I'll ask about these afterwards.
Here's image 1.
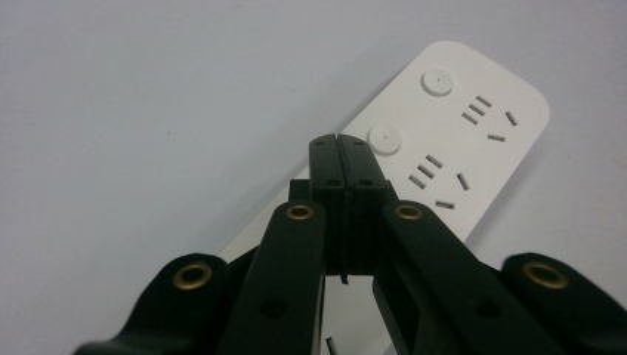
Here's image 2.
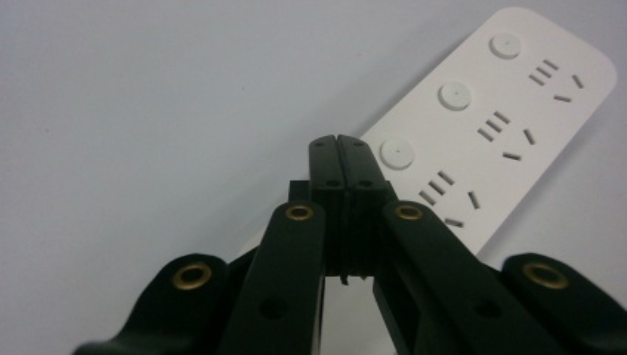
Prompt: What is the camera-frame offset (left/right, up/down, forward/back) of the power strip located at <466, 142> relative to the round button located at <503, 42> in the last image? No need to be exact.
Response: Left by 3 cm, down by 5 cm and back by 2 cm.

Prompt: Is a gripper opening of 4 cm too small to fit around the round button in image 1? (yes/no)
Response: No.

